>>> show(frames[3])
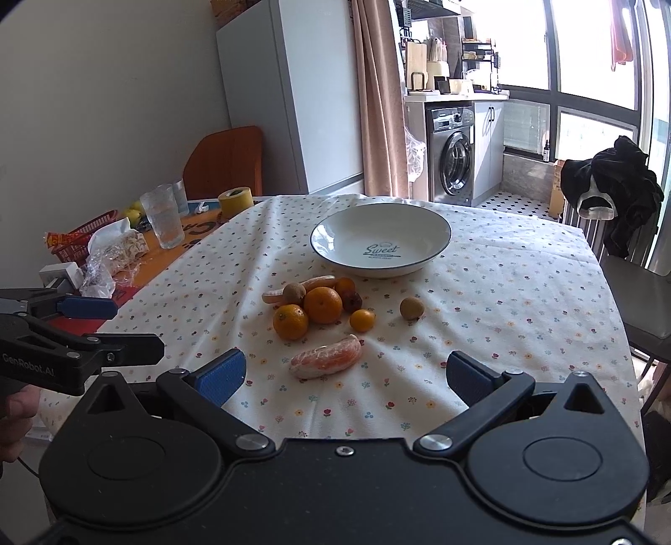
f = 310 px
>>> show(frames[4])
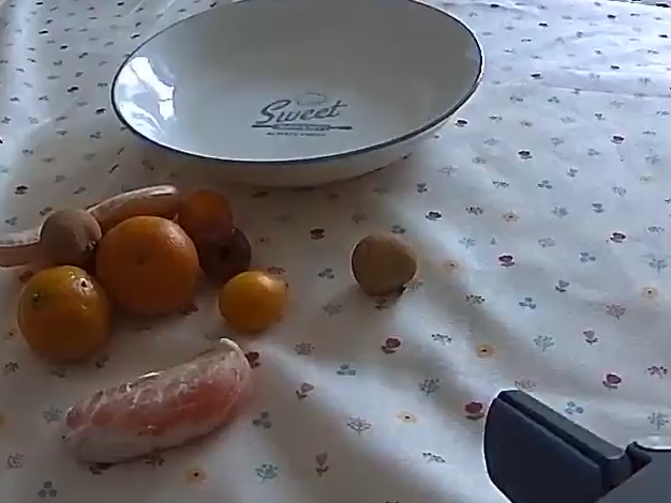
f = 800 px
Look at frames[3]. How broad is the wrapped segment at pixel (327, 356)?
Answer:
Around 28 millimeters.
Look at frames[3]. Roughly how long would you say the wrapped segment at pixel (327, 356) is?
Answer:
Around 73 millimeters.
